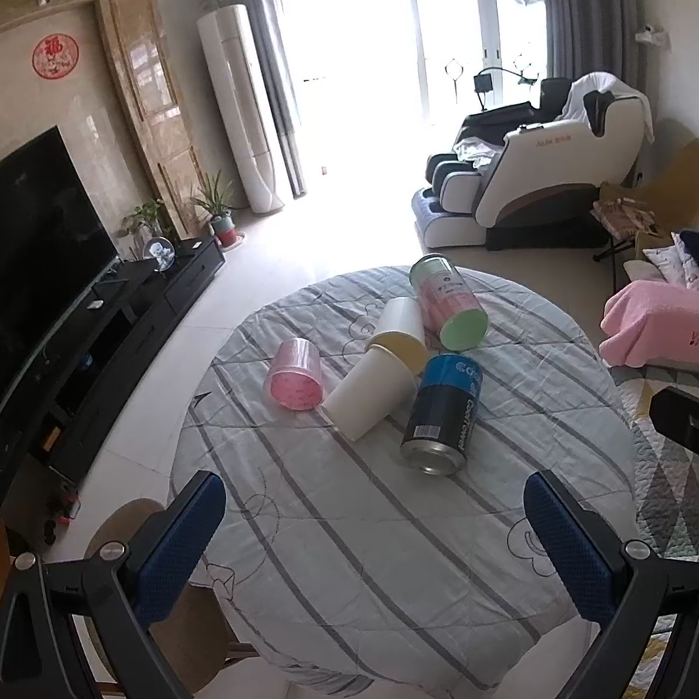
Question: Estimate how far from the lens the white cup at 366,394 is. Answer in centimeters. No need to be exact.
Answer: 37 cm

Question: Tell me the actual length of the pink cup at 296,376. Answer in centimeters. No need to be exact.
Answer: 9 cm

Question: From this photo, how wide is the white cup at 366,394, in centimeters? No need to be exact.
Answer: 6 cm

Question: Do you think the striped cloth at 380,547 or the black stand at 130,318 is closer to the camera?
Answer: the striped cloth

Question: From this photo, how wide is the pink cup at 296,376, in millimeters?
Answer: 62 mm

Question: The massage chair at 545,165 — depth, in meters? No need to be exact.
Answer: 1.38 m

